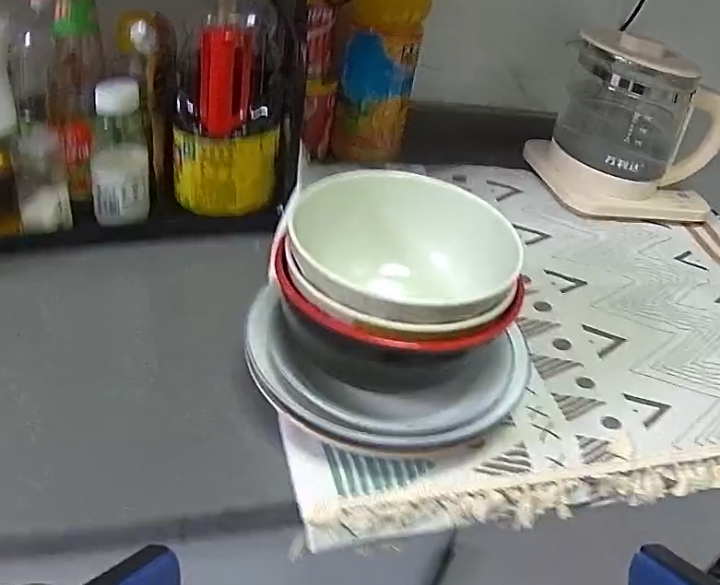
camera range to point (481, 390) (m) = 0.43
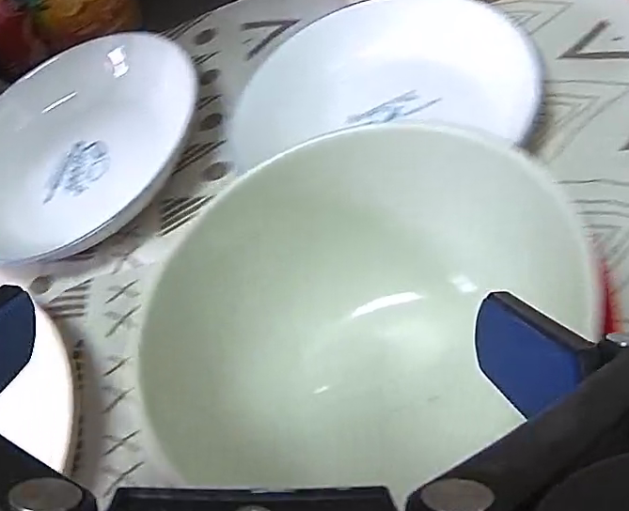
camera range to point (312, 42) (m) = 0.41
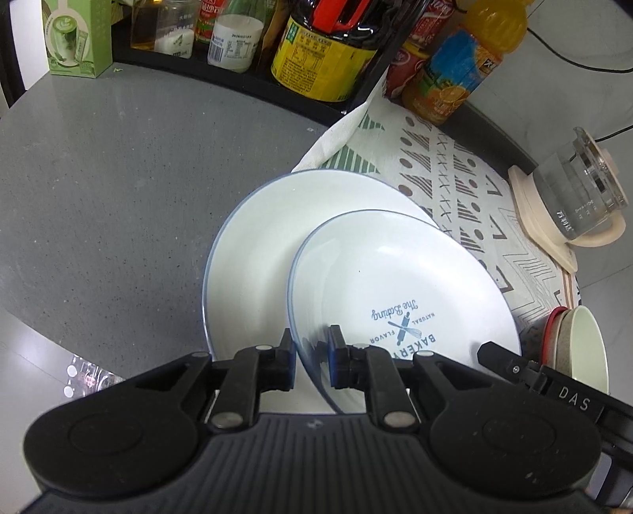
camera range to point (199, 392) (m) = 0.08
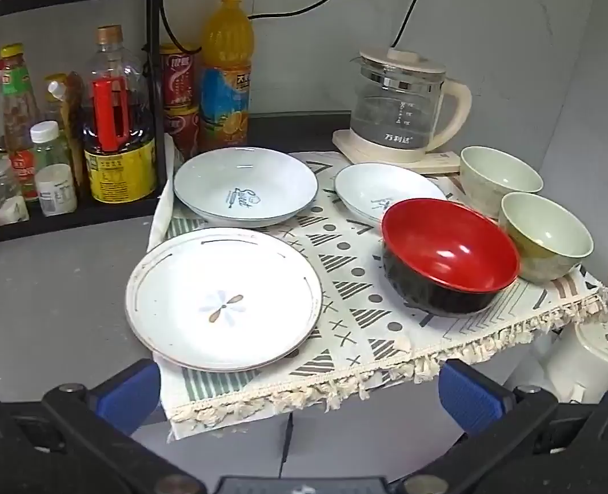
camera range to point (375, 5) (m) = 0.70
